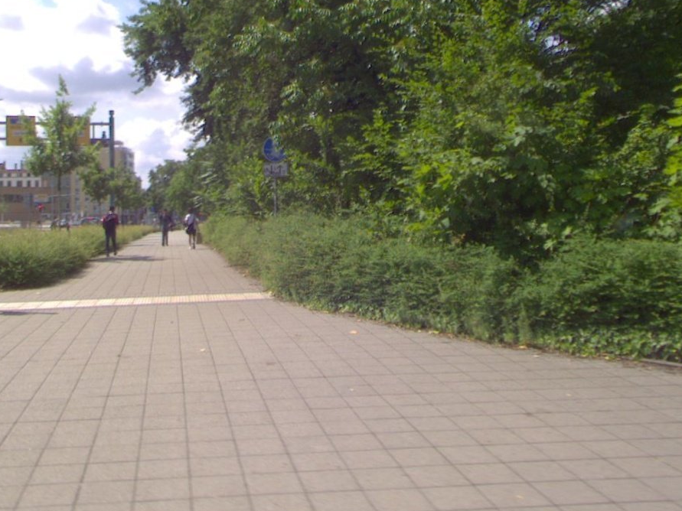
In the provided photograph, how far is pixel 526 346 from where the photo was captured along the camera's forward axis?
783 centimetres

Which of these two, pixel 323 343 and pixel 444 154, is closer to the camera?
pixel 323 343

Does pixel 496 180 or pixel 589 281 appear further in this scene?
pixel 496 180

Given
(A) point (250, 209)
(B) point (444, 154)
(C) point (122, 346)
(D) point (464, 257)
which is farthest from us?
(A) point (250, 209)

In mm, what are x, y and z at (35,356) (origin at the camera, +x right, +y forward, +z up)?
(-3093, 7298, -996)

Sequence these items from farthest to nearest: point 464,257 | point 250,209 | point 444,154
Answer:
point 250,209 → point 444,154 → point 464,257

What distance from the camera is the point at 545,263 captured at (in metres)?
8.75

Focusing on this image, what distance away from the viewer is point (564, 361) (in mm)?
7331

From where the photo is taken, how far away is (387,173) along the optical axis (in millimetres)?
12276

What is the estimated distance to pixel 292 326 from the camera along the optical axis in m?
9.06

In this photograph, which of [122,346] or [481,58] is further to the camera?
[481,58]

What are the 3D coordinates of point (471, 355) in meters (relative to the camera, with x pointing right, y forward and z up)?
(1.20, 7.49, -0.90)

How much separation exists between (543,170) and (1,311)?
25.7ft

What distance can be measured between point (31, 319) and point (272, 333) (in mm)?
3828

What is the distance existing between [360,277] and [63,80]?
57.8 feet

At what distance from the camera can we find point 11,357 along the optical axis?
23.8 feet

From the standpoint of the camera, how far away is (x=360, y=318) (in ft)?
31.7

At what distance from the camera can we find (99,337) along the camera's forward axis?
8333mm

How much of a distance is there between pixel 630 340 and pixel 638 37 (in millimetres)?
7758

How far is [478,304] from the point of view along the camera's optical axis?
327 inches

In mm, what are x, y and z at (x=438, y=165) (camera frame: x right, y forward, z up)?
(1074, 8873, 995)

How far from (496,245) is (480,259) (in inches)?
24.6

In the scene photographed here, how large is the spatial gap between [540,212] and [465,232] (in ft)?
2.83
